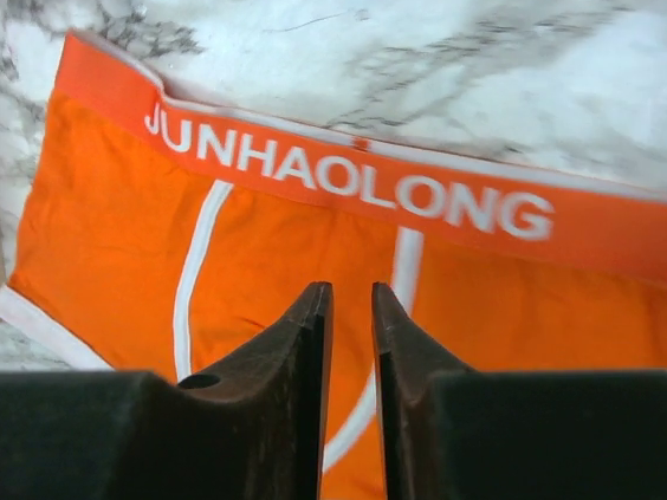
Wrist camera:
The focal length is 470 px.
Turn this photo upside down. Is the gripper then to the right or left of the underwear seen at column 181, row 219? Left
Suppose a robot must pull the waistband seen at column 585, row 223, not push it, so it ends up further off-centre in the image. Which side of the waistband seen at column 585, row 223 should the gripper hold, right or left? Right
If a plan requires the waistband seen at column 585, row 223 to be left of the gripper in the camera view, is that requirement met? No
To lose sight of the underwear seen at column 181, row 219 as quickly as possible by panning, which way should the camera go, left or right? Right
